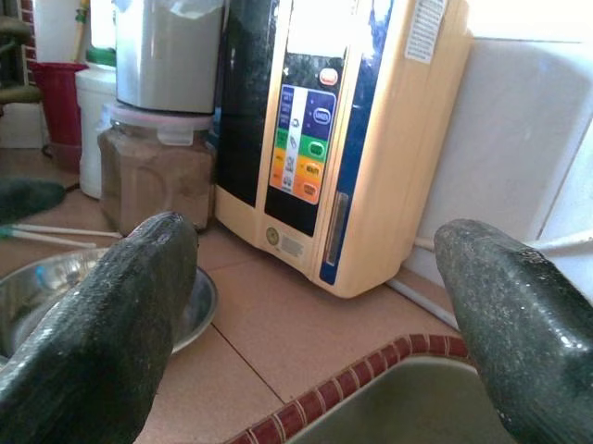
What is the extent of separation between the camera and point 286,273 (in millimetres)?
419

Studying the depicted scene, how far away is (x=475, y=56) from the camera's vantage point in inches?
15.55

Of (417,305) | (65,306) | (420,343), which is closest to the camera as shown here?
(65,306)

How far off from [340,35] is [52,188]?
24.0cm

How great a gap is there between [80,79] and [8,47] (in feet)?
0.33

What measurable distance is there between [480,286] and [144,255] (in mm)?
69

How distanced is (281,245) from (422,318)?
0.16 meters

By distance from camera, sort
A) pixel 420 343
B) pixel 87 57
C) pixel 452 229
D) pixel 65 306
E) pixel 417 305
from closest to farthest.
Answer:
pixel 65 306 → pixel 452 229 → pixel 420 343 → pixel 417 305 → pixel 87 57

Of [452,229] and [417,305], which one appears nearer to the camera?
[452,229]

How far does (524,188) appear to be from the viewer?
371 mm

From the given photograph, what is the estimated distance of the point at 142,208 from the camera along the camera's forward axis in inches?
16.20

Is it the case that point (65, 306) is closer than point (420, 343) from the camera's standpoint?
Yes

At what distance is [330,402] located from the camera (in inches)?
10.58

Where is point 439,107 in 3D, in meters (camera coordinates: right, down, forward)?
(0.133, -0.102, 0.338)

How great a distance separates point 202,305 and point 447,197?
30.0 cm

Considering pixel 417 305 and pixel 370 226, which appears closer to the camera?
pixel 370 226

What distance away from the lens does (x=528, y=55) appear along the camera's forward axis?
36.1cm

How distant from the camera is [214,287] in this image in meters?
0.32

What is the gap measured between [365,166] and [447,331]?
0.19 metres

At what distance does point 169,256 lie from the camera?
0.260ft

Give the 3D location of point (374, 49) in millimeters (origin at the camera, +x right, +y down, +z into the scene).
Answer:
(61, -130, 283)

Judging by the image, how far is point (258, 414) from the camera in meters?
0.24

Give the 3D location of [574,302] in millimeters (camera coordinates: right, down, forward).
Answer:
(47, 14, 61)
